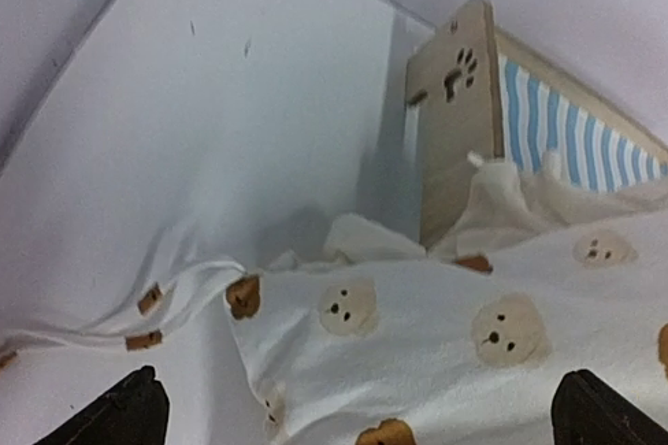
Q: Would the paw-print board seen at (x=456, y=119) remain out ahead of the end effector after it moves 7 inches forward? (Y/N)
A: Y
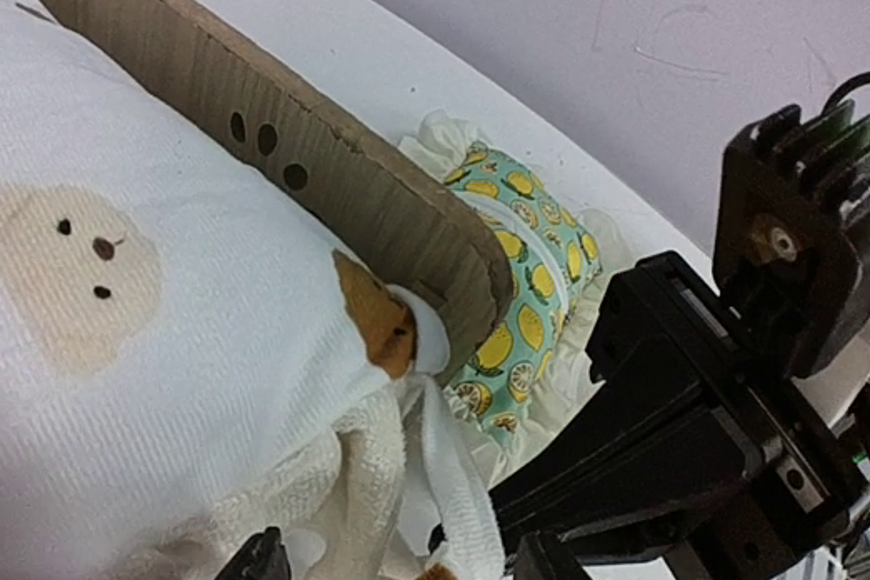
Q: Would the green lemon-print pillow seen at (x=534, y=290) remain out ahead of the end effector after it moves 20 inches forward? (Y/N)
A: N
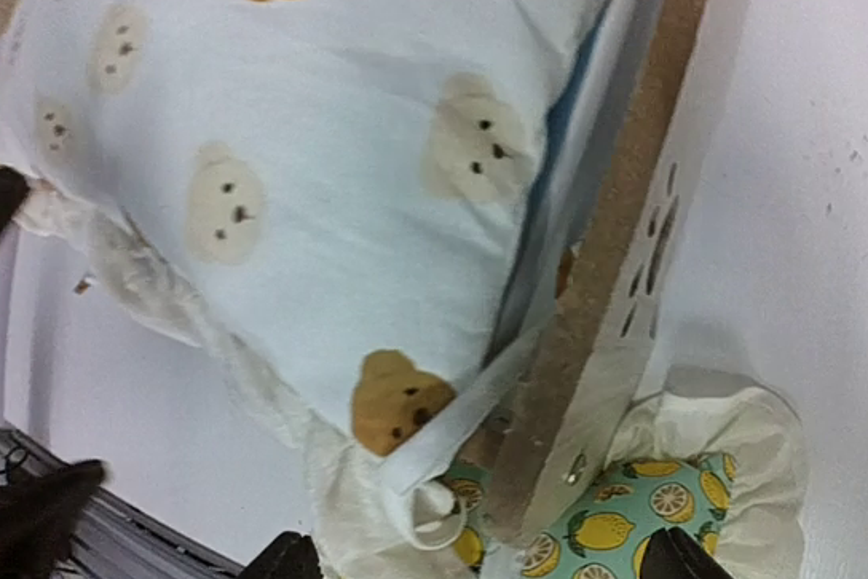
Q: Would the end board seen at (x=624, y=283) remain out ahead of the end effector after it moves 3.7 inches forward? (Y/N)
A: N
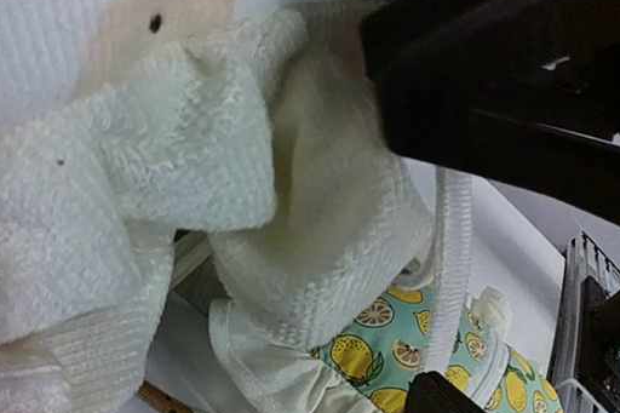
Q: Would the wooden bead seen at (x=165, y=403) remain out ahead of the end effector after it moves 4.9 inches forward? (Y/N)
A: N
